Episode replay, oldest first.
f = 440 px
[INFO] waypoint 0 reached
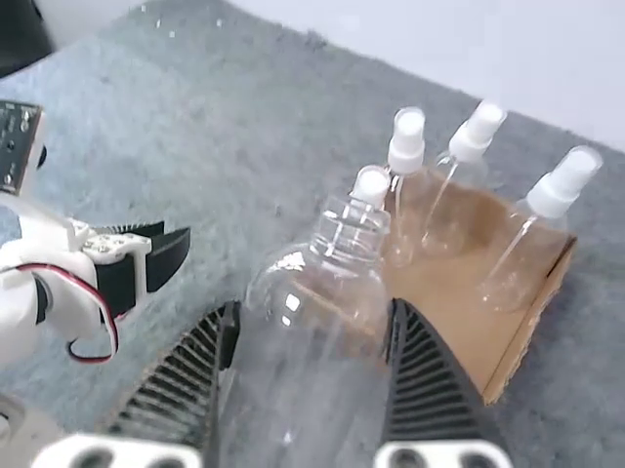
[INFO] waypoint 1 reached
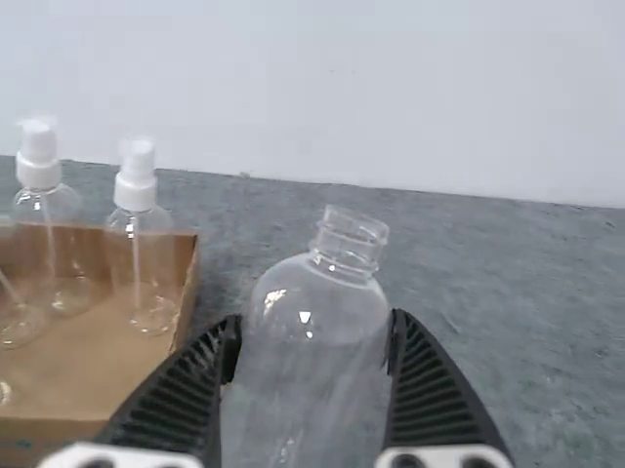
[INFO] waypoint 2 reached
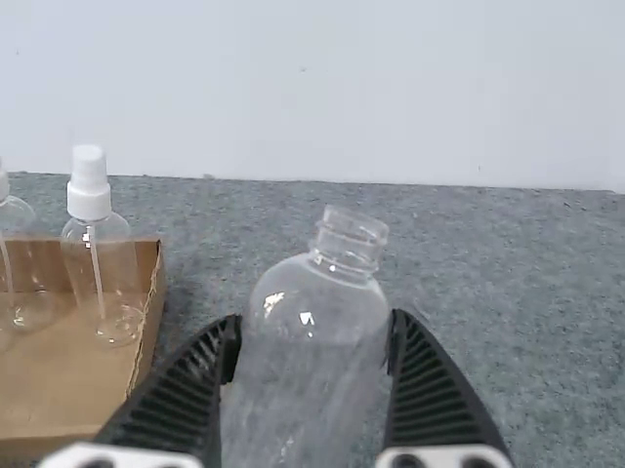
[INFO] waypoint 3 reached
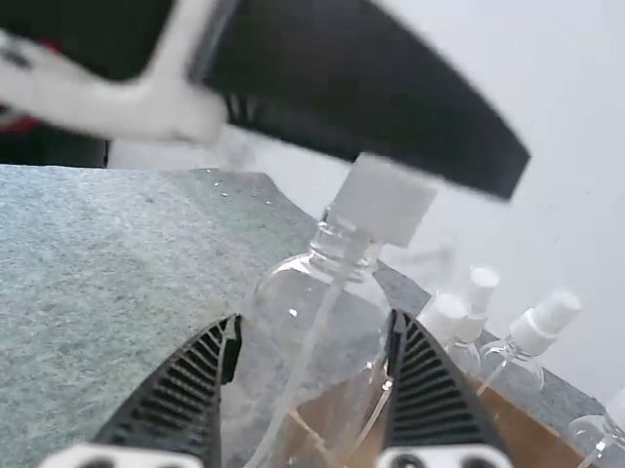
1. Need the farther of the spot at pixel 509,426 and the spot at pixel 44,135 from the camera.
the spot at pixel 44,135
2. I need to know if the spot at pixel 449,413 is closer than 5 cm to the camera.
nope
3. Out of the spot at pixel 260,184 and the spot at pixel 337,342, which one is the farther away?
the spot at pixel 260,184
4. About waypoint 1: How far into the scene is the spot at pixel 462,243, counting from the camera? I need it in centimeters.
approximately 46.5 cm
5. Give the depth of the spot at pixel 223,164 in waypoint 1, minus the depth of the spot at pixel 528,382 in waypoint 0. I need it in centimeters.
19.0 cm
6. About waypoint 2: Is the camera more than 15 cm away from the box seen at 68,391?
yep
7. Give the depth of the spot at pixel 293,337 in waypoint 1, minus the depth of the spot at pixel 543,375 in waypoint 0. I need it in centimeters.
-20.3 cm
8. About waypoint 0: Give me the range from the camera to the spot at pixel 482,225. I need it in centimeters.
approximately 36.9 cm
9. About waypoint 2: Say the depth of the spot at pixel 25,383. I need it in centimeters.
approximately 29.2 cm
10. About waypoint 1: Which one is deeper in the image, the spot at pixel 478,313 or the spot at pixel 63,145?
the spot at pixel 63,145
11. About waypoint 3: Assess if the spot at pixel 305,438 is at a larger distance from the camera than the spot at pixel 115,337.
nope
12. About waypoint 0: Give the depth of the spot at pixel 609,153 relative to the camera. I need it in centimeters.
approximately 45.7 cm
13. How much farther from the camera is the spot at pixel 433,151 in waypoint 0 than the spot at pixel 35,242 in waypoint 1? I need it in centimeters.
17.7 cm
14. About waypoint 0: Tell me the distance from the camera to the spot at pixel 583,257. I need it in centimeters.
approximately 38.2 cm
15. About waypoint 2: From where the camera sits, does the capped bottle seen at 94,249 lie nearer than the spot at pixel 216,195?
yep
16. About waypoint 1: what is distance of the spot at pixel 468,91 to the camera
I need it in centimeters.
approximately 47.0 cm
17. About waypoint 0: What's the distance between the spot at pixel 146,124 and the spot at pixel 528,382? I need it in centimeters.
approximately 49.8 cm
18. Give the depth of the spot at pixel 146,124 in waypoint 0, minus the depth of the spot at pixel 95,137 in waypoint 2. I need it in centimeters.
7.8 cm
